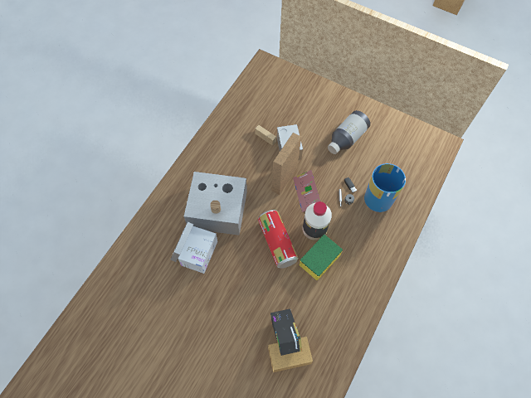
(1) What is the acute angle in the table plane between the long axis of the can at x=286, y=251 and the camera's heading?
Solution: About 22°
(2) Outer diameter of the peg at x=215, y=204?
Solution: About 1 inch
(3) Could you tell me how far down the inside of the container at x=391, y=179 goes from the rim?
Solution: About 4 inches
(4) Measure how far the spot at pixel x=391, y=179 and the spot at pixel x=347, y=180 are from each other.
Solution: About 4 inches
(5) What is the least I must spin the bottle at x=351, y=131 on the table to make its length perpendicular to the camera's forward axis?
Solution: About 49°
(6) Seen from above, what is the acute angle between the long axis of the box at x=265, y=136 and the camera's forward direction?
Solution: About 53°
